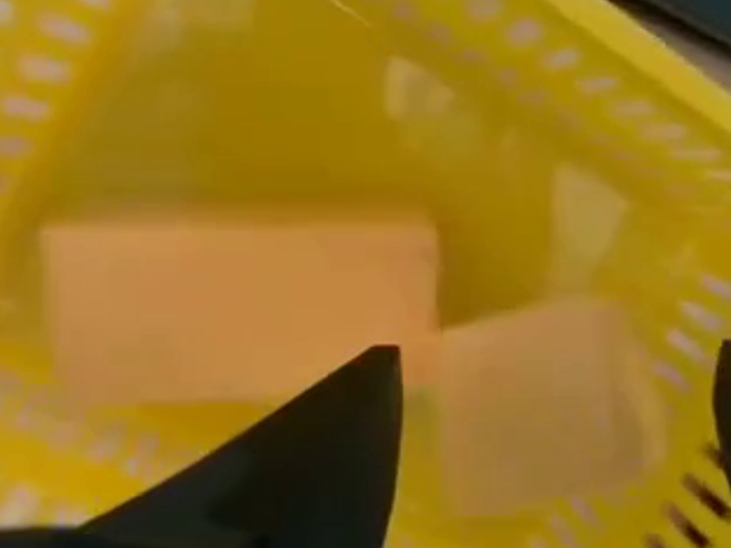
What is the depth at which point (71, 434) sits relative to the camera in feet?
0.519

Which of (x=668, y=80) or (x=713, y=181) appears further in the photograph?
(x=713, y=181)

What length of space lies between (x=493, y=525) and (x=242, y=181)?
9.4cm

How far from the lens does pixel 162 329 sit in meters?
0.124

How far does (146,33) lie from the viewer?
0.458 feet

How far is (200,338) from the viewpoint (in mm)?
125

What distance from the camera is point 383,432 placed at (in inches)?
3.70

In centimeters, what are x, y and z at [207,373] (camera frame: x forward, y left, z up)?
(12.7, 2.4, -1.6)

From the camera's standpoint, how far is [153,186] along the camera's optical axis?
147mm

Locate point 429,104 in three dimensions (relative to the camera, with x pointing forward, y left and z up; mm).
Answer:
(146, -13, 33)

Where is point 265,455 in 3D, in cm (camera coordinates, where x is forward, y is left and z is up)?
(7.4, 0.9, -1.7)

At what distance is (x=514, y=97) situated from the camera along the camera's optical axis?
0.140m

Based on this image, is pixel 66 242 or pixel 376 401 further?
pixel 66 242

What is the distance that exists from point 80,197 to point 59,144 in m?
0.010

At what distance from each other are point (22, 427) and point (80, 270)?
0.051 metres

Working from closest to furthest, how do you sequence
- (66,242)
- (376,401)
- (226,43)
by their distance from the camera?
(376,401) → (66,242) → (226,43)

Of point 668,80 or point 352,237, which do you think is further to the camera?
point 352,237

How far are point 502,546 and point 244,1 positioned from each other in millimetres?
128

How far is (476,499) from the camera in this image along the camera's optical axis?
14.0 centimetres

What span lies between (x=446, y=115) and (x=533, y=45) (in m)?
0.038

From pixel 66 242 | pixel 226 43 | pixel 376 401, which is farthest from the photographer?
pixel 226 43

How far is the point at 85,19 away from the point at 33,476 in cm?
8.7

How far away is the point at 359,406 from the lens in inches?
3.36
